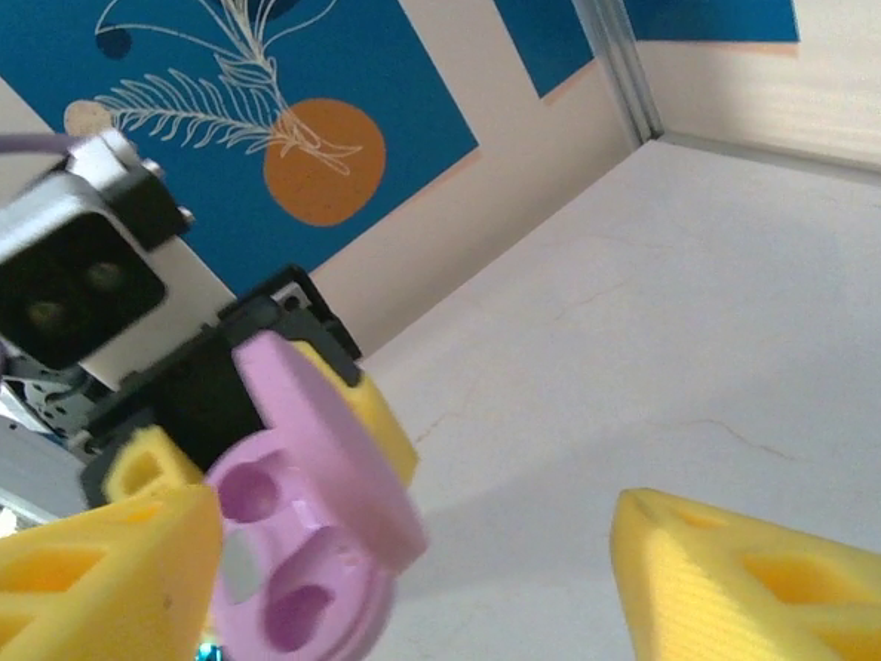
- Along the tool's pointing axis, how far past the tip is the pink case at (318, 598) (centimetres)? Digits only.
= 0.9
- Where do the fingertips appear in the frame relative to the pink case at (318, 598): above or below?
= Above
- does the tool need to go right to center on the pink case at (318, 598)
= No
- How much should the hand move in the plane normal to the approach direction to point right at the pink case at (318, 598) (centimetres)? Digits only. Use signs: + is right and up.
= (-2.0, -3.3)
